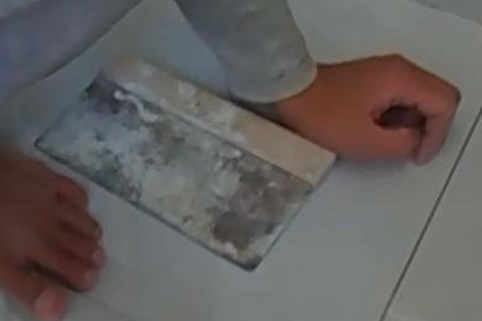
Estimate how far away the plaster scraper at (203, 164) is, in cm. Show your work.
Opposite edges: (79, 94), (293, 220)
Actual span ~ 18.6 cm
Span in pixels = sqrt((293 - 79)**2 + (220 - 94)**2) = 248 px
Focal length ~ 780 px
Depth = focal length * actual span / span in pixels = 780 * 18.6 / 248 = 58.5 cm
